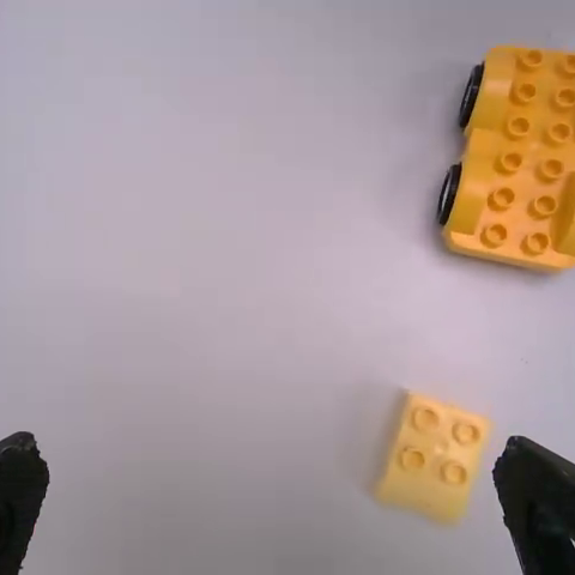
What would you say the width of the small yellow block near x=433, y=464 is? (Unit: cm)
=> 3 centimetres
